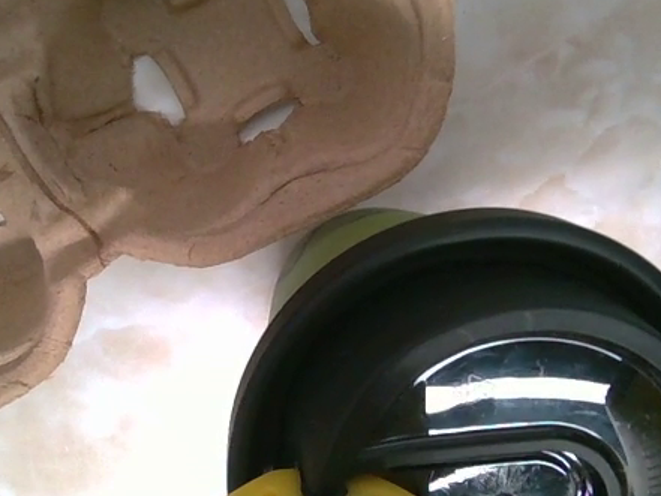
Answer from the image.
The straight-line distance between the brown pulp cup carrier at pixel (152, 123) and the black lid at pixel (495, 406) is 5.3 inches.
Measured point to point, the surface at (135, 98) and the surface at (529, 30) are 5.0 inches apart.
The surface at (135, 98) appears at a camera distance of 7.1 inches.
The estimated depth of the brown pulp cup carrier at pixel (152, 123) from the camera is 7.1 inches.
